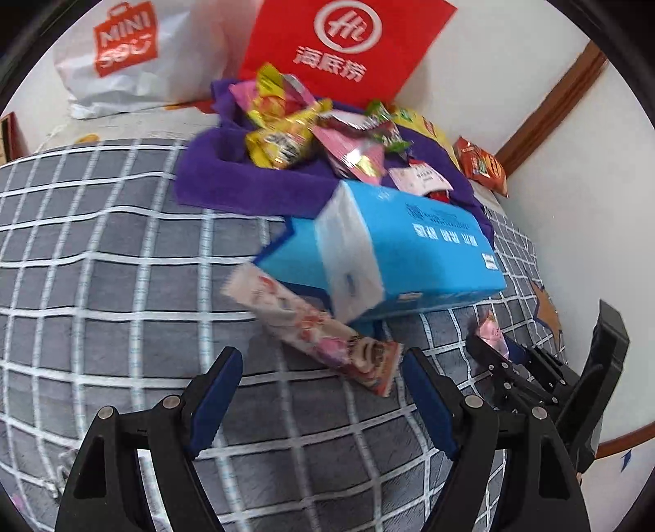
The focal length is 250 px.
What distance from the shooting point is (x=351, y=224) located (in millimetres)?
150

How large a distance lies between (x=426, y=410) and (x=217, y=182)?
0.588ft

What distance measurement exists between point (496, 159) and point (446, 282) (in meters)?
0.62

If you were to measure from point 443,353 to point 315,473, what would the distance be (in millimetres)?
141

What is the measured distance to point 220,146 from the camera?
159 mm

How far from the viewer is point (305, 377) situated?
14.2 centimetres

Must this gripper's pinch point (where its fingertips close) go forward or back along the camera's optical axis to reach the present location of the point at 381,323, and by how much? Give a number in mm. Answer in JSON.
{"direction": "forward", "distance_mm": 51}

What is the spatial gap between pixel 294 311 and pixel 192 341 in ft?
0.20

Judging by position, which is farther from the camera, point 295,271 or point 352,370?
point 295,271

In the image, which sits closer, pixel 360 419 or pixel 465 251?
pixel 360 419

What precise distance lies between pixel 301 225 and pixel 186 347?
0.12 m

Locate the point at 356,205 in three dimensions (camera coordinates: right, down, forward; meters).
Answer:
(0.020, -0.048, 0.146)

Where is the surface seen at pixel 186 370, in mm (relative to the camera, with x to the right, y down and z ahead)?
(-74, 47, 116)

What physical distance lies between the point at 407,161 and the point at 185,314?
1.042ft

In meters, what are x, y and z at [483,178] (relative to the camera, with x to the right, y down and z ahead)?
(0.374, -0.248, 0.463)

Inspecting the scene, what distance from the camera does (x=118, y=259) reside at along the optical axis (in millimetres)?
123

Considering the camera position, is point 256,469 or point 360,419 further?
point 360,419

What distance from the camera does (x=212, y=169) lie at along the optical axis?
0.15 metres

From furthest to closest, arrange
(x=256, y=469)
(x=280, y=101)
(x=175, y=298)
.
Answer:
1. (x=280, y=101)
2. (x=175, y=298)
3. (x=256, y=469)

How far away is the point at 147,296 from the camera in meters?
0.12

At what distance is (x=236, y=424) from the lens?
0.372 feet

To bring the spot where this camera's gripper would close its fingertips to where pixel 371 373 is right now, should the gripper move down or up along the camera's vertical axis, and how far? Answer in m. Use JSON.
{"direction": "down", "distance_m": 0.019}

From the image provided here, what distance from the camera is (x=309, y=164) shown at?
0.755ft

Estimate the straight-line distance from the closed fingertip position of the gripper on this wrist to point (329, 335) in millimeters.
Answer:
10

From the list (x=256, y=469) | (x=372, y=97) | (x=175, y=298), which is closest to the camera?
(x=256, y=469)

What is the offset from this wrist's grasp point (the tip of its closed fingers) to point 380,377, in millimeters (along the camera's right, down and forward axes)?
(36, 23, 17)

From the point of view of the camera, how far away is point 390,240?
0.14 metres
